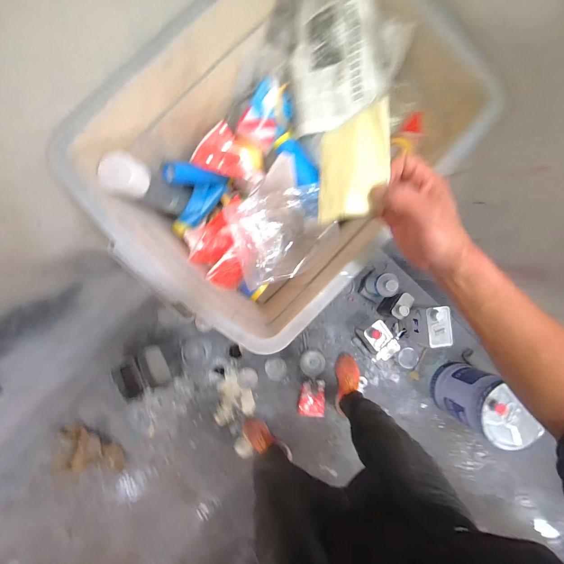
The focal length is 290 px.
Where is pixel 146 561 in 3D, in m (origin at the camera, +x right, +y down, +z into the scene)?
(-0.686, 1.411, 1.455)

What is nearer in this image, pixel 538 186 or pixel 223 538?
pixel 538 186

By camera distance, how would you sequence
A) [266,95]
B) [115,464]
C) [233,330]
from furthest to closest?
[115,464], [266,95], [233,330]

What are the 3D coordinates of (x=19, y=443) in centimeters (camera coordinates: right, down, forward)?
(-127.7, 78.4, 140.2)

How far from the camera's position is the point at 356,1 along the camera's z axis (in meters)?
0.499

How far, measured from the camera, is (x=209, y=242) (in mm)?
531

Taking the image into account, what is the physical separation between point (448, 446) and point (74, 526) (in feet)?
6.135

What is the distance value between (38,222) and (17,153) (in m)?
0.155

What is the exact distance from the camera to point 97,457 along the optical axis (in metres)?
1.322

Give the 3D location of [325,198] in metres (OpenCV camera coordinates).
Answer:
(0.053, -0.099, 0.345)

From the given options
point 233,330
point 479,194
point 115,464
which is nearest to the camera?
point 233,330

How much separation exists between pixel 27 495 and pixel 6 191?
1.782 m

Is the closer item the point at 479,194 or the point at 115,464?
the point at 479,194

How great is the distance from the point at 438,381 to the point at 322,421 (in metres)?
0.604

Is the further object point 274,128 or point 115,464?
point 115,464

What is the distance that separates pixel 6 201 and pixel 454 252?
639mm

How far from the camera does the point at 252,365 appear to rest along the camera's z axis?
55.03 inches

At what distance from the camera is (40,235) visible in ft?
1.781

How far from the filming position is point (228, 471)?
1431 millimetres

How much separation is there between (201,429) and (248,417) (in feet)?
0.817

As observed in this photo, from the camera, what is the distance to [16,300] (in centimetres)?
63.0

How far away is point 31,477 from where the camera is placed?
144.7 cm

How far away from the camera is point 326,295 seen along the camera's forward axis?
1.430ft
